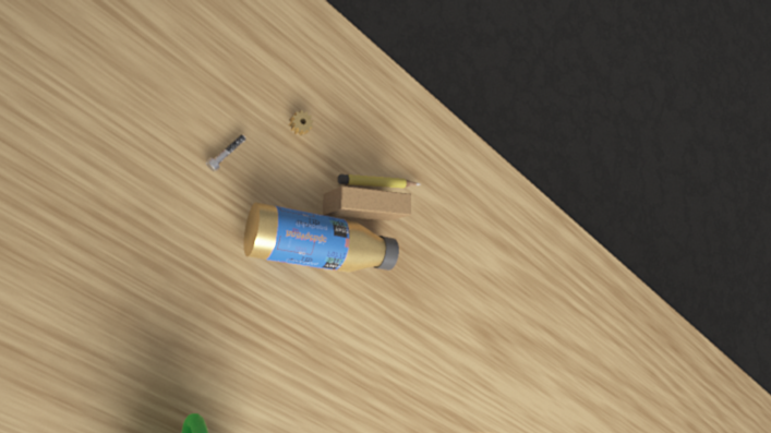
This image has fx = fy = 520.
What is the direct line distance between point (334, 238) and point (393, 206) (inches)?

About 2.5 inches.

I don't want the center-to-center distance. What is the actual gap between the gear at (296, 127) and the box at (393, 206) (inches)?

About 2.2 inches.

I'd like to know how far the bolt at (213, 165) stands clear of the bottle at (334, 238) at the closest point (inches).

About 1.6 inches.

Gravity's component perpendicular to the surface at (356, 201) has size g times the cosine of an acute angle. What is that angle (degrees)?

About 0 degrees.

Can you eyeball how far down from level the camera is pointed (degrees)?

About 60 degrees.

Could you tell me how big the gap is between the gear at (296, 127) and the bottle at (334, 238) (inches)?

About 2.9 inches.

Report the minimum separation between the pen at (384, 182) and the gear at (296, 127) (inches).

About 1.8 inches.

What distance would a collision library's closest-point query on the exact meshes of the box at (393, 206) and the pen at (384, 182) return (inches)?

About 0.4 inches.

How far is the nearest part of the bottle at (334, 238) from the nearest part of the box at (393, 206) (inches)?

About 0.2 inches.

